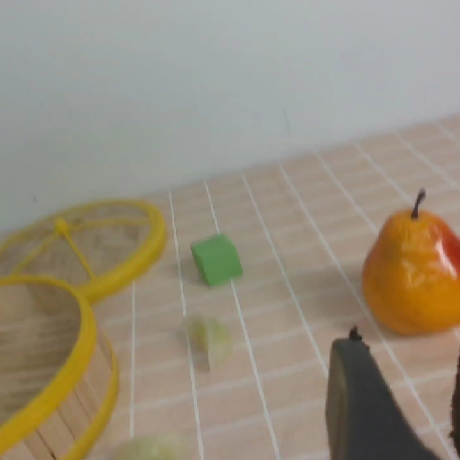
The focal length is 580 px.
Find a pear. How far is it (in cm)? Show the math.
Position in the image: (423, 277)
Edges: (380, 231), (458, 326)
Apparent size = sqrt((458 - 380)^2 + (326 - 231)^2) = 123 px
Actual size: about 8.4 cm
Distance from the camera = focal length * actual size / apparent size = 580 * 8.4 / 123 = 39.6 cm
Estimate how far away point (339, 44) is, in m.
0.676
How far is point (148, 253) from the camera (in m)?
0.604
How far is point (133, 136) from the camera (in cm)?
72.5
